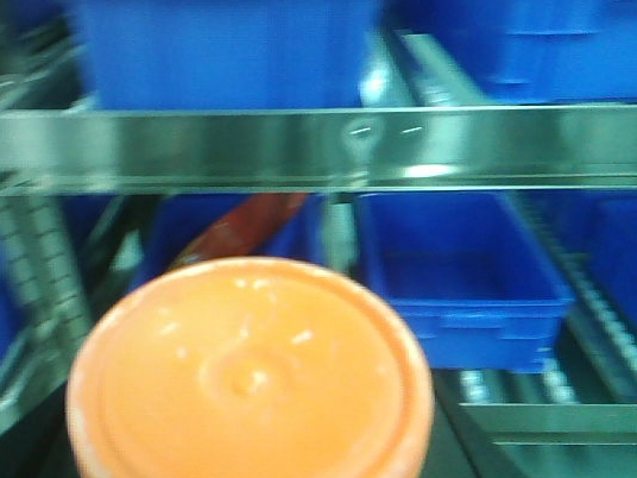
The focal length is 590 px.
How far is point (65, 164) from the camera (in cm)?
71.5
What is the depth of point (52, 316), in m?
0.87
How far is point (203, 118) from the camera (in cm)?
65.2
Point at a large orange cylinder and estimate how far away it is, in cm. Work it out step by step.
Location: (250, 390)
Edge pixels: (67, 407), (433, 407)
Apparent size = 433 - 67 = 366 px
Physical size ≈ 5.1 cm
Depth = focal length × physical size / apparent size = 590 × 5.1 / 366 = 8.2 cm
